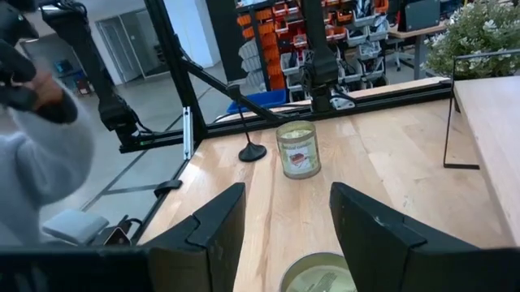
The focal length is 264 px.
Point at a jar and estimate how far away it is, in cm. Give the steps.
Pixel: (298, 150)
Edge pixels: (294, 122), (303, 178)
Size in pixels = √((303 − 294)² + (178 − 122)²) = 57 px
Real size ≈ 11.1 cm
Distance = focal length × real size ÷ size in pixels = 264 × 11.1 ÷ 57 = 51.4 cm
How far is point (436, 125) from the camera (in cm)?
56.6
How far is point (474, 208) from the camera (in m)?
0.36
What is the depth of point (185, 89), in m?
0.71
